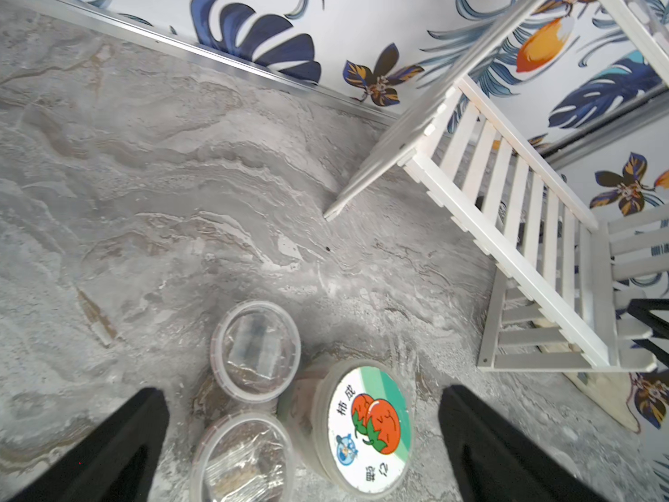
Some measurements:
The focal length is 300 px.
From where this photo was taken, how far away is the spot at pixel (343, 46) (millimeters)? A rough figure will do. Reply in plain English.
About 423 millimetres.
Given the spot at pixel (528, 460) and the spot at pixel (342, 460), return the one closer to the camera. Reply in plain English.
The spot at pixel (528, 460) is the nearer one.
is the spot at pixel (356, 64) further away than 1000 millimetres from cam
Yes or no?
No.
So which is further, the spot at pixel (230, 292) or the spot at pixel (514, 450)? Reply in plain English.
The spot at pixel (230, 292) is further away.
Say the depth of the spot at pixel (169, 491). [millimeters] A rough figure will do. Reply in plain English.
It's 219 millimetres away.
Now find how far the spot at pixel (343, 46) is from the spot at pixel (342, 460). [millimeters] A rough figure will do. Reply in plain English.
Estimated: 459 millimetres.
how far between the spot at pixel (356, 64) and the spot at pixel (528, 460)
[millimeters] A rough figure will do. Reply in plain English.
I'd say 490 millimetres.
